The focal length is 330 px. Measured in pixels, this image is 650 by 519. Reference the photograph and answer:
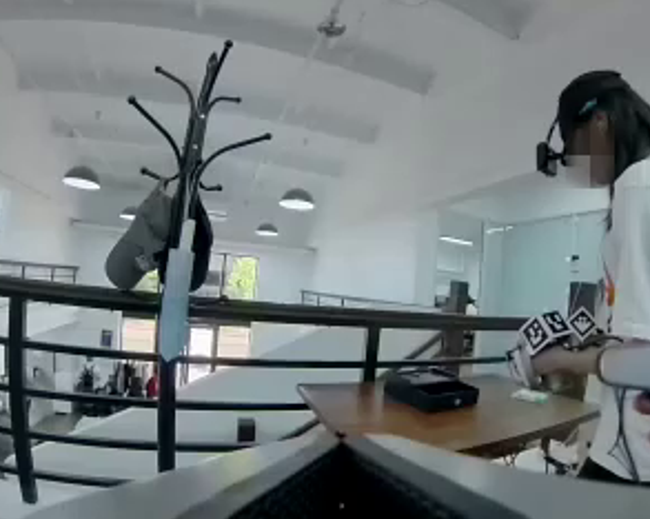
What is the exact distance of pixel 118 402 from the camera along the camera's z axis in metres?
1.29

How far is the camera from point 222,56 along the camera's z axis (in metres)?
0.82

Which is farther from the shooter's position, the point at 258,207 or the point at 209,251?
the point at 258,207

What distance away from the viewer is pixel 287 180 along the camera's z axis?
642.9cm

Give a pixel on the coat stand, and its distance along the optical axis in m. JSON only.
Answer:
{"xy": [167, 384], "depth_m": 0.856}

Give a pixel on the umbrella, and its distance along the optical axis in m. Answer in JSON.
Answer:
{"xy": [174, 313], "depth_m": 0.803}

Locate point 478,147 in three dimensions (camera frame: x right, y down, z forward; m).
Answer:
(1.575, -1.168, 3.175)

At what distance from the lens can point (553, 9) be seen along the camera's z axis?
7.480 feet

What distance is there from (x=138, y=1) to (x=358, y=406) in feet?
14.41

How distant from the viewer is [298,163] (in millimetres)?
5972

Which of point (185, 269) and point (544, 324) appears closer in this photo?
point (544, 324)

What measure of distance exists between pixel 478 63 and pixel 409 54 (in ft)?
2.63

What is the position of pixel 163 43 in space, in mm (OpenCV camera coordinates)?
(-2024, -2681, 3536)

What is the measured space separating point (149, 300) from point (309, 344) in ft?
6.41

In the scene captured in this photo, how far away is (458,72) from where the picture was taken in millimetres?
3503

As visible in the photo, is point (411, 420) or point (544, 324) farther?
point (411, 420)

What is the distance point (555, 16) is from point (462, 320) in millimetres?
2998

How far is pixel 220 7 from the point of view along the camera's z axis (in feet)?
10.13

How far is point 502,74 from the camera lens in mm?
2913
